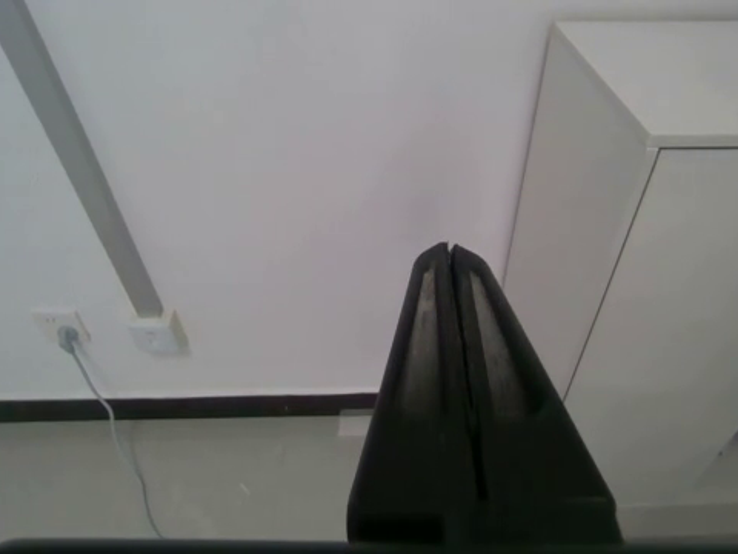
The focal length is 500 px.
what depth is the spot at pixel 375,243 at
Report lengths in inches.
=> 27.9 in
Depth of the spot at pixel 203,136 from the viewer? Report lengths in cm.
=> 60.8 cm
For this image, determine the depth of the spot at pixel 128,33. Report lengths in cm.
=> 53.9 cm
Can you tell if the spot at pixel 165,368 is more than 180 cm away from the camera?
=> nope
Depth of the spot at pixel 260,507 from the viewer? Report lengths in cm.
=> 87.7 cm
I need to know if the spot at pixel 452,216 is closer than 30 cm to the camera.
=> nope
